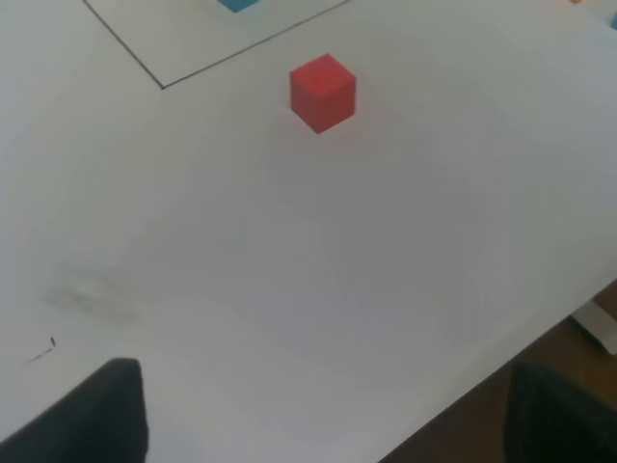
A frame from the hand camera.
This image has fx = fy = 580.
Compare the depth of point 607,269 and point 553,45; which is closer to the camera? Answer in a sentence.
Comparing point 607,269 and point 553,45, the smaller distance from the camera belongs to point 607,269.
nearer the camera? point 576,111 or point 136,270
Answer in a sentence.
In the depth comparison of point 576,111 and point 136,270, the closer one is point 136,270.
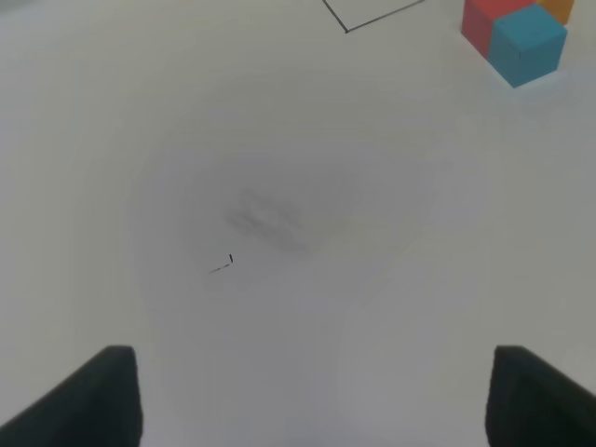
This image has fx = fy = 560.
Compare the depth of point 123,80 and point 196,370; which is closer to the camera? Answer in a sentence.
Comparing point 123,80 and point 196,370, the smaller distance from the camera belongs to point 196,370.
nearer the camera? point 518,178 or point 331,421
Answer in a sentence.
In the depth comparison of point 518,178 and point 331,421, the closer one is point 331,421.
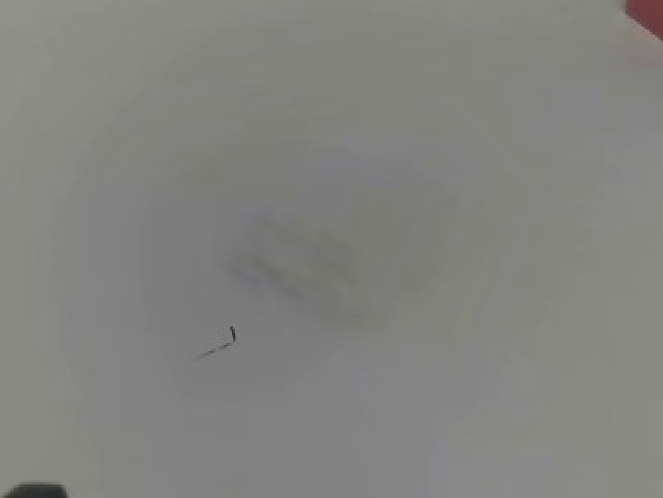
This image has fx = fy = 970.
Compare the depth of point 114,452 and point 243,85; which is closer to the camera? Answer in a sentence.
Comparing point 114,452 and point 243,85, the smaller distance from the camera belongs to point 114,452.
nearer the camera? point 395,474 or point 627,142
Answer in a sentence.
In the depth comparison of point 395,474 and point 627,142, the closer one is point 395,474.
